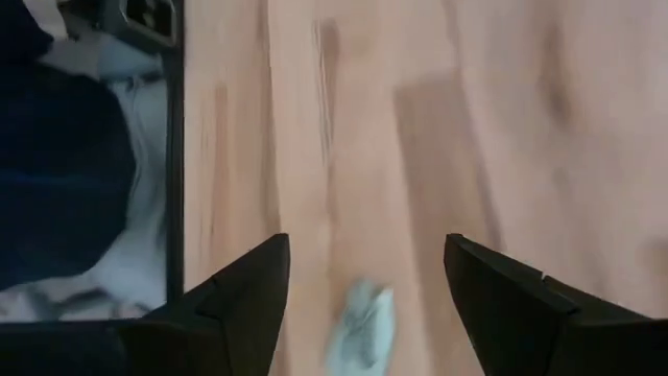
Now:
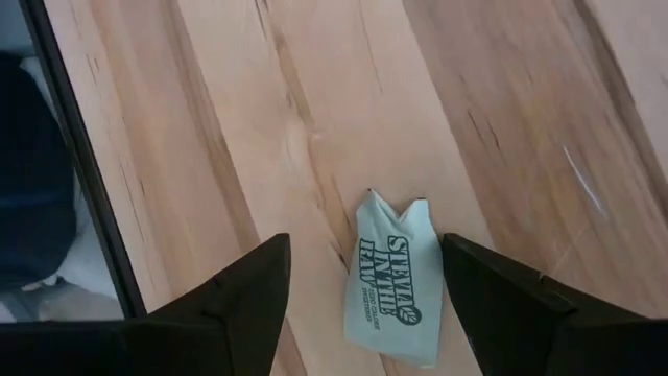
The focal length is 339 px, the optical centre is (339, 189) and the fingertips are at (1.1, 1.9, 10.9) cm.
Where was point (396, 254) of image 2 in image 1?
[366, 319]
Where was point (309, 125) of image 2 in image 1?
[336, 227]
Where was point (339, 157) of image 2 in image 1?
[349, 252]
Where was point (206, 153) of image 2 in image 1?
[265, 225]
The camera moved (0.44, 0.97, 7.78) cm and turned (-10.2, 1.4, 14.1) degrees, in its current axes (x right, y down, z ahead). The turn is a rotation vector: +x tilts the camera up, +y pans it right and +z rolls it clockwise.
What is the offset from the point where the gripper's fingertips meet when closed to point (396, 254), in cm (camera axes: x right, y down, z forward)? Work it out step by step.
In image 1: (366, 319)
Lens distortion: small, but the parallax is too slight for a reliable depth
Depth by eye ≈ 10.5 cm
Right of the camera = (x - centre x) × depth / focal length = (396 - 339) × 10.5 / 339 = 1.8 cm
Down from the camera = (y - centre y) × depth / focal length = (254 - 189) × 10.5 / 339 = 2.0 cm
From the fingertips = (right, down, depth) - fingertips = (1.8, 2.0, 10.5) - (1.1, 1.9, 10.9) = (0.7, 0.1, -0.4) cm
Between the fingers? yes
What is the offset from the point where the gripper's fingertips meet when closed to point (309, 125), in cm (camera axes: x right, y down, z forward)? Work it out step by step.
In image 1: (336, 227)
Lens distortion: small
With the camera's turn undone = (336, 227) rotated by (10.2, -1.4, -14.1) degrees = (330, 168)
Shift in y = 168 - 125 = 43 px
Pixels from centre = 168 - 189 = -21 px
Depth = (focal length × move down - pixels from centre × move ahead) / shift = (339 × 0.97 - (-21) × 7.78) / 43 = (328.83 - (-163.38)) / 43 = 492.21 / 43 = 11.4 cm
Right of the camera = (x - centre x) × depth / focal length = (309 - 339) × 11.4 / 339 = -1.0 cm
Down from the camera = (y - centre y) × depth / focal length = (125 - 189) × 11.4 / 339 = -2.2 cm
From the fingertips = (right, down, depth) - fingertips = (-1.0, -2.2, 11.4) - (1.1, 1.9, 10.9) = (-2.1, -4.1, 0.5) cm
Between the fingers? no
